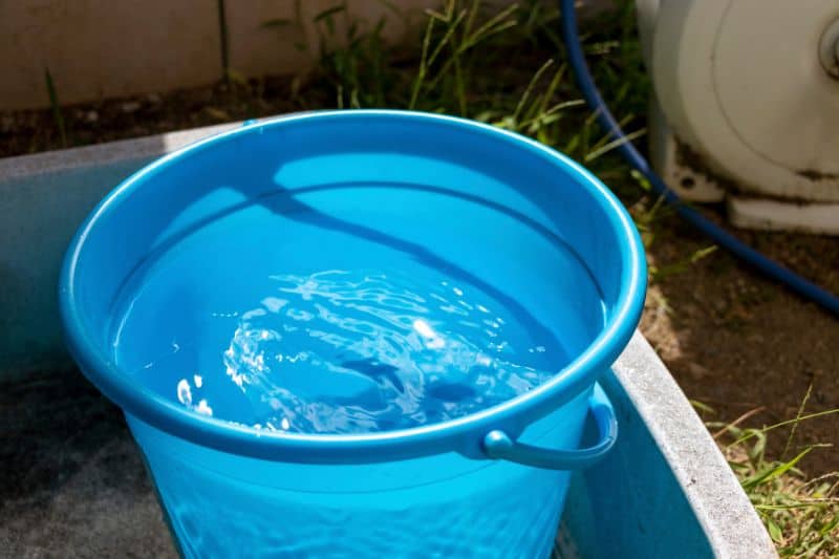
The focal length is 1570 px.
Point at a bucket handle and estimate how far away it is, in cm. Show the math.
Position in the image: (560, 456)
Opposite edges: (489, 456), (617, 427)
Apparent size = sqrt((617 - 489)^2 + (456 - 427)^2) = 131 px
Real size ≈ 6.2 cm
Depth = focal length * real size / apparent size = 1570 * 6.2 / 131 = 74.3 cm
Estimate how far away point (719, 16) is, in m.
1.122
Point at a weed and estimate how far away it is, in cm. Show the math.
Position in the image: (56, 107)
Opposite edges: (45, 68), (65, 147)
Apparent size = sqrt((65 - 45)^2 + (147 - 68)^2) = 81 px
Real size ≈ 6.5 cm
Depth = focal length * real size / apparent size = 1570 * 6.5 / 81 = 126.0 cm
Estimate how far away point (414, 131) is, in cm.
93.1
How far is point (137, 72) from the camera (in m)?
1.332
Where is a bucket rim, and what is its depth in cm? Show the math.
Position in the image: (369, 441)
Opposite edges: (76, 357), (642, 306)
Apparent size = sqrt((642 - 76)^2 + (357 - 306)^2) = 568 px
Real size ≈ 26.5 cm
Depth = focal length * real size / apparent size = 1570 * 26.5 / 568 = 73.2 cm
